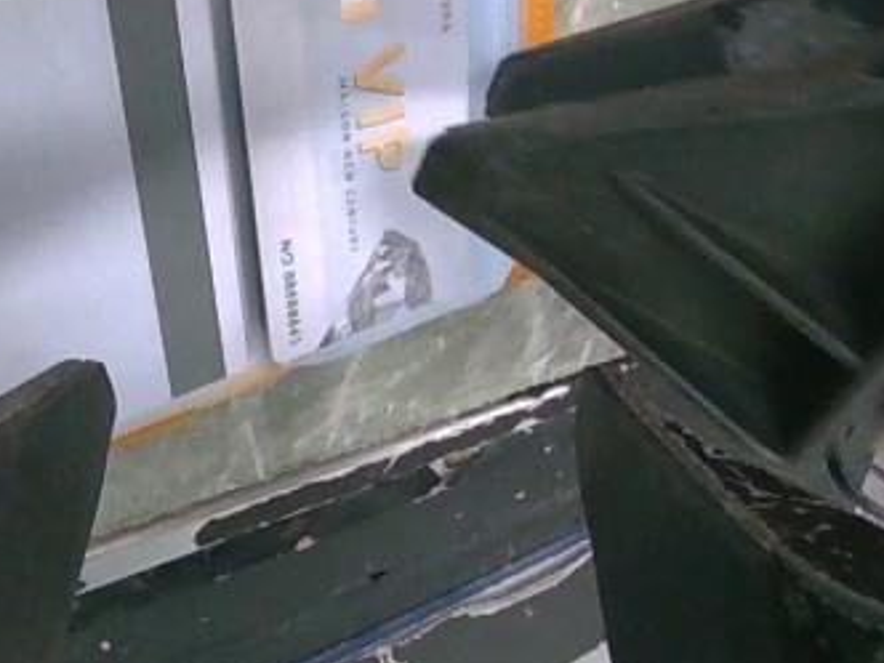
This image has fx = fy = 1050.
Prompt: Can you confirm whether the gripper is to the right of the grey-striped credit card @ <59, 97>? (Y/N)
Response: Y

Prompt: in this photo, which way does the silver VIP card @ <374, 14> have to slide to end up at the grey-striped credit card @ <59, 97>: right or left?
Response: left

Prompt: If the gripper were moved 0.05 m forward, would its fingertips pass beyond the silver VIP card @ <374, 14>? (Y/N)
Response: N

